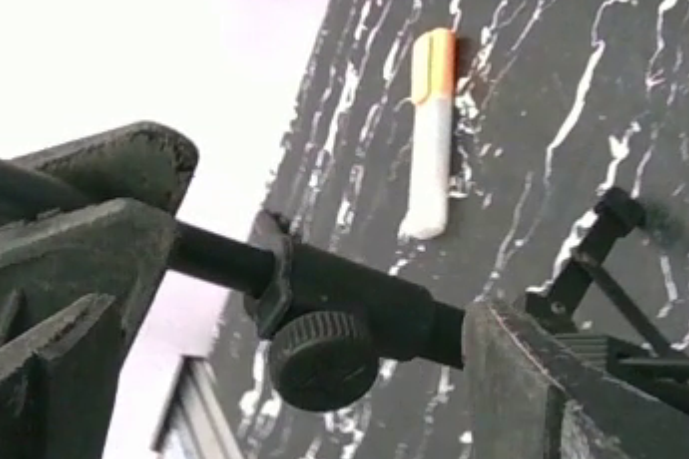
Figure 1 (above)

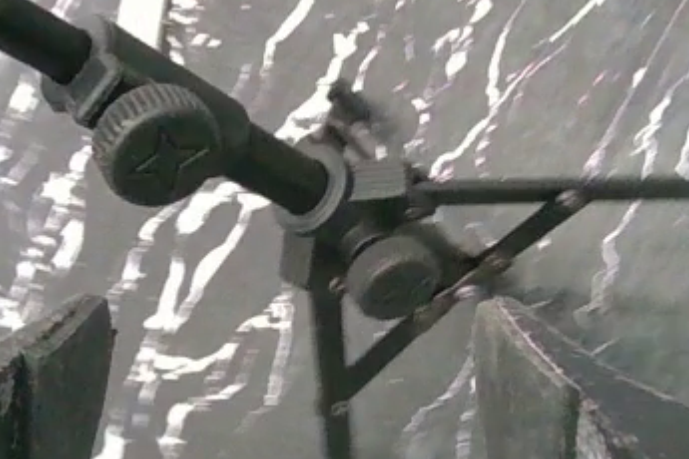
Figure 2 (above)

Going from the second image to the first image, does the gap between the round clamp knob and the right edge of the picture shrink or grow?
Shrink.
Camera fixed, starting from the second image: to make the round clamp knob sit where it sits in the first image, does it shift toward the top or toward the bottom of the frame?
Toward the bottom.
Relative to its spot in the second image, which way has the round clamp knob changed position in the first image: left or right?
Right.
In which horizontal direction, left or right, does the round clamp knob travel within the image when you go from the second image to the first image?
Right.
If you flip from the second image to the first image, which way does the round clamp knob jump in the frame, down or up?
Down.
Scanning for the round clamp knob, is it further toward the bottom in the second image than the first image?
No.
